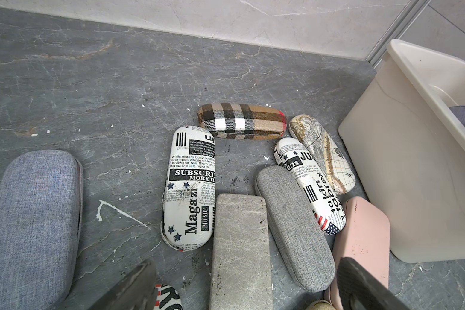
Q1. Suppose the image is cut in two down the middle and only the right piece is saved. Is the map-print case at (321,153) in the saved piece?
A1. yes

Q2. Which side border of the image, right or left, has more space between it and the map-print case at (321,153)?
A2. left

